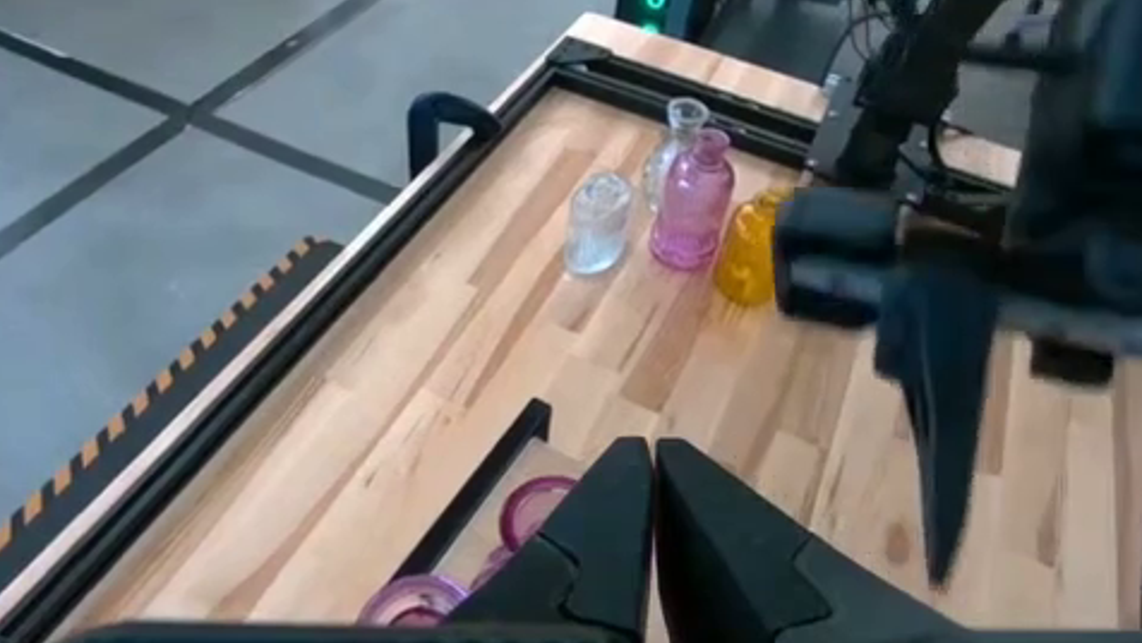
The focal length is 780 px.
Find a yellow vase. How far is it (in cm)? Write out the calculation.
Pixel: (744, 262)
Edges: (740, 302), (758, 196)
Size in the image = sqrt((758 - 740)**2 + (302 - 196)**2) = 108 px
Physical size ~ 9.7 cm
Depth = focal length * physical size / size in the image = 780 * 9.7 / 108 = 70.1 cm
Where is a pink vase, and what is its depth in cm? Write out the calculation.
Pixel: (696, 185)
Edges: (677, 266), (714, 130)
Size in the image = sqrt((714 - 677)**2 + (266 - 130)**2) = 141 px
Physical size ~ 12.7 cm
Depth = focal length * physical size / size in the image = 780 * 12.7 / 141 = 70.3 cm
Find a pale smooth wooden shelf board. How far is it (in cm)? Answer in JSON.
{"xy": [473, 332], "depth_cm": 65.4}
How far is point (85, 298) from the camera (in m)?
1.734
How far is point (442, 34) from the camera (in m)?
2.665
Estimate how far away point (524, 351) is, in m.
0.646
